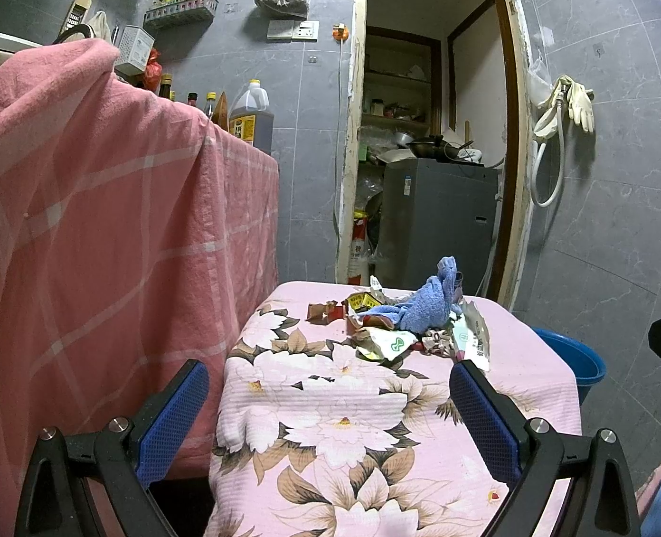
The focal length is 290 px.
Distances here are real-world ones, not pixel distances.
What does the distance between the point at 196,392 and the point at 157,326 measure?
21.3cm

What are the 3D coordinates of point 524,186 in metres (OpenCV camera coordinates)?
(0.772, -0.335, 0.946)

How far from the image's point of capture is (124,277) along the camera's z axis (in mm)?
191

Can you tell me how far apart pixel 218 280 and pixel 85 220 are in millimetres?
163

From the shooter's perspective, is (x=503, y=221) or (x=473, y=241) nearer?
(x=503, y=221)

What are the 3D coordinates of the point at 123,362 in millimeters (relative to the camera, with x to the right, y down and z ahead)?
(-197, 88, 215)

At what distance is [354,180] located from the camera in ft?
3.051

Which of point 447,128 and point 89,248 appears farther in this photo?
point 447,128

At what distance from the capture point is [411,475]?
0.175 meters

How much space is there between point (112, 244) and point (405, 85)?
2469mm

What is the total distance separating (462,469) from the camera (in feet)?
0.571

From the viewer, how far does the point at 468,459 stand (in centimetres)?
18.5

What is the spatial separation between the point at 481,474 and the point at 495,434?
0.168 metres

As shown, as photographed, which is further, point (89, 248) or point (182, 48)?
point (182, 48)

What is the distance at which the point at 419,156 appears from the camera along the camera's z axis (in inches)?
61.22

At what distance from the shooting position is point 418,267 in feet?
4.598

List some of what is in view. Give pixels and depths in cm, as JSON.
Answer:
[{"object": "pink floral cloth", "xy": [349, 416], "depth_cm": 24.4}, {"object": "blue rag", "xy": [425, 309], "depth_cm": 33.6}]

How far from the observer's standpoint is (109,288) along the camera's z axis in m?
0.176
